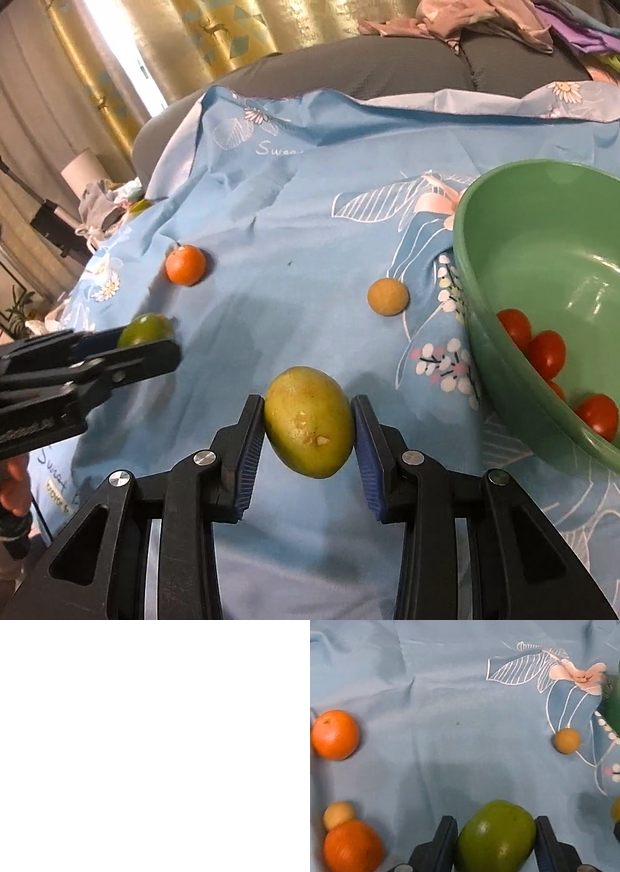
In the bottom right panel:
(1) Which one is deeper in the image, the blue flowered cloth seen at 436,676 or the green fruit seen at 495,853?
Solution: The blue flowered cloth, it's more distant.
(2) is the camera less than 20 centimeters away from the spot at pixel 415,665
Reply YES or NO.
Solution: NO
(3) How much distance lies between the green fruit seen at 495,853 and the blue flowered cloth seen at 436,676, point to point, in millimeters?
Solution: About 201 millimeters, straight-line.
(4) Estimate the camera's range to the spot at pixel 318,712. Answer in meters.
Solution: Depth: 0.212 meters.
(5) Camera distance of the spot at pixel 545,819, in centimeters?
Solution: 10.6 centimeters.
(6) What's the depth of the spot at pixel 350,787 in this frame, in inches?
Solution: Roughly 7.8 inches from the viewpoint.
